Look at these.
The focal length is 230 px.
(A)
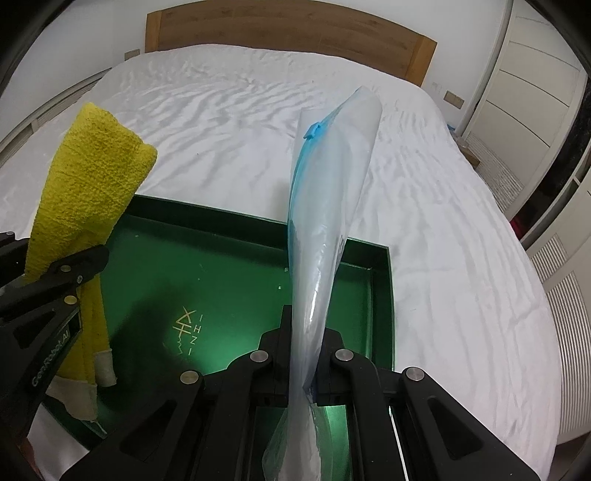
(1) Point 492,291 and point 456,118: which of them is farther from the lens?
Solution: point 456,118
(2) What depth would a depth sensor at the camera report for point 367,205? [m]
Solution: 0.19
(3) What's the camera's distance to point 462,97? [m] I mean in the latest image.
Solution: 0.94
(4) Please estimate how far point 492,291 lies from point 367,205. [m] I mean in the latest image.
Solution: 0.15
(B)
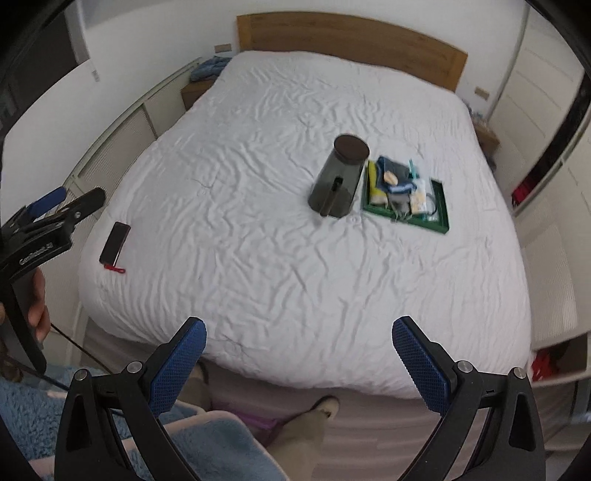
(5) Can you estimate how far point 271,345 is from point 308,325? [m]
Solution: 0.10
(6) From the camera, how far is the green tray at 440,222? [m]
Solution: 0.65
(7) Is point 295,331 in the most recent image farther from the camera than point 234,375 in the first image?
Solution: yes
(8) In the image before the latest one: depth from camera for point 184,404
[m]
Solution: 0.05
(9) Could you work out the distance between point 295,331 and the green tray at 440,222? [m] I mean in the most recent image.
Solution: 0.57
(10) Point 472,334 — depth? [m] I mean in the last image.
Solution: 0.51
